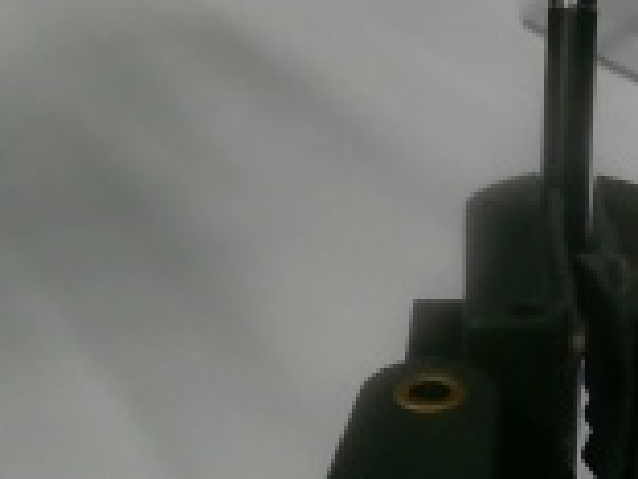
- larger camera distance the spot at pixel column 34, row 26 or the spot at pixel column 218, row 464: The spot at pixel column 34, row 26.
- straight-line distance the spot at pixel column 34, row 26 to the spot at pixel column 218, row 464: 28 centimetres.
- distance between the spot at pixel column 537, row 71 and the spot at pixel column 271, row 313: 14 centimetres.
- camera range to the spot at pixel column 562, row 431: 8 centimetres.
- the spot at pixel column 423, row 30 rearward offset from the spot at pixel column 271, row 313: 9 centimetres.
